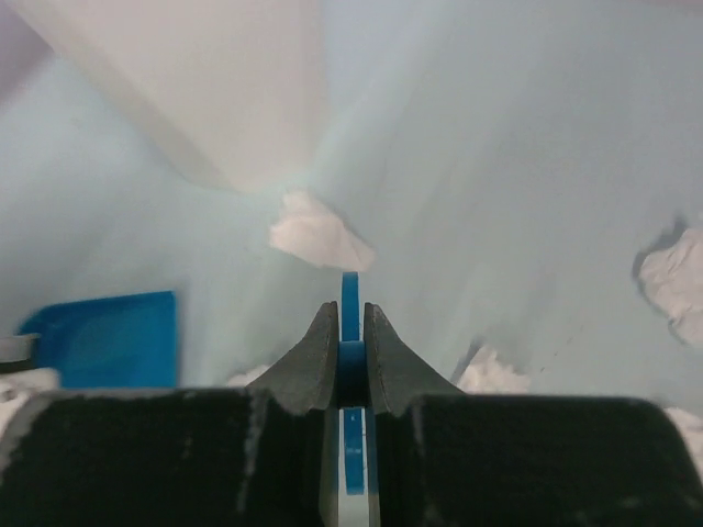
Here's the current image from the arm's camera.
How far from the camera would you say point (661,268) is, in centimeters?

~32.2 cm

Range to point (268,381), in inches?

~3.3 in

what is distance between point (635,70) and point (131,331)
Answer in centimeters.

~52.4 cm

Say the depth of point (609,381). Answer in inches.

~12.0 in

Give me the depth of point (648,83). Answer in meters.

~0.405 m

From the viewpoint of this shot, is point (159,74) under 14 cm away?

no

